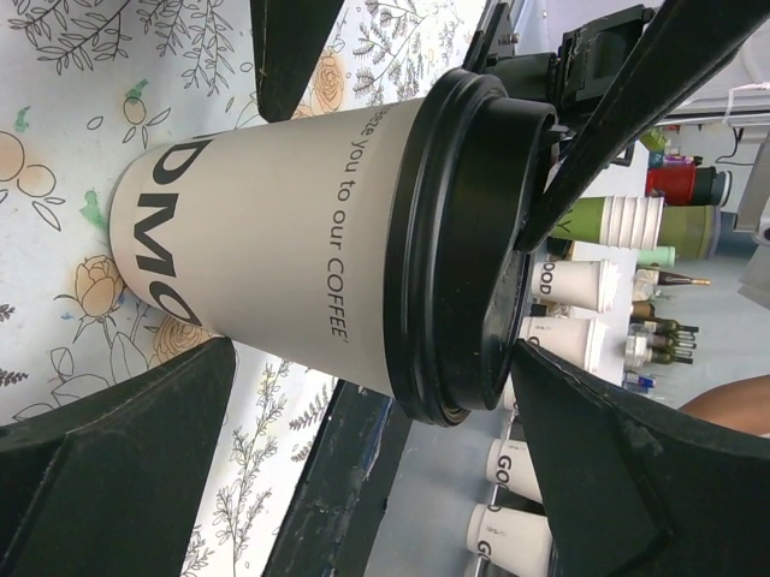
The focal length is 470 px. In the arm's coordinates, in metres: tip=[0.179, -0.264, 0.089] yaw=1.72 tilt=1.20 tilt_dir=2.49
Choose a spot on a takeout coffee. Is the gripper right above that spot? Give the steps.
Takeout coffee: at (341, 243)
Spot straight below the gripper: (201, 321)
Error right in the image ≈ -0.040 m, after correcting for the viewing angle (in raw pixels, the point is right of the landing spot)
Error up in the image ≈ 0.036 m
Image right, in the arm's axes = (cos(yaw), sin(yaw)) = (cos(1.72), sin(1.72)) = (-0.149, 0.989)
Image up, in the arm's axes = (-sin(yaw), cos(yaw)) = (-0.989, -0.149)
Move = error right × image right + error up × image up = -0.040 × (-0.149, 0.989) + 0.036 × (-0.989, -0.149) = (-0.030, -0.045) m
Goal = tip + move = (0.179, -0.264) + (-0.030, -0.045) = (0.149, -0.309) m
Length of the move = √((-0.030)² + (-0.045)²) = 0.054 m
Lined up (within 0.02 m)? 0.054 ≥ 0.02, so no
